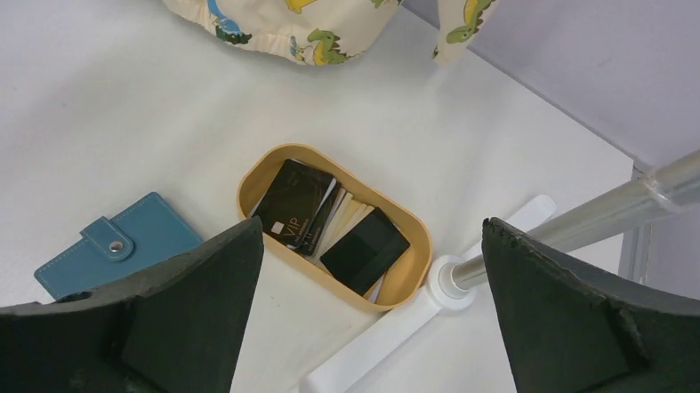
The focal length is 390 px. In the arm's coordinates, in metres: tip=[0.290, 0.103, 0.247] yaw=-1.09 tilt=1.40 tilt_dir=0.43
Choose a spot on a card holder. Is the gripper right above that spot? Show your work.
Card holder: pixel (132, 241)
Spot straight below the gripper: (296, 319)
Error right in the picture ≈ -0.144 m
Error up in the picture ≈ 0.050 m
Picture right, in the arm's axes = (cos(yaw), sin(yaw)) = (cos(-1.09), sin(-1.09)) = (0.462, -0.887)
Picture up, in the arm's axes = (-sin(yaw), cos(yaw)) = (0.887, 0.462)
Move = error right · picture right + error up · picture up = -0.144 · (0.462, -0.887) + 0.050 · (0.887, 0.462) = (-0.022, 0.151) m
New position = tip + move = (0.290, 0.103) + (-0.022, 0.151) = (0.268, 0.254) m
Length of the move = √((-0.022)² + 0.151²) = 0.153 m
Lined up (within 0.02 m)? 0.153 ≥ 0.02, so no
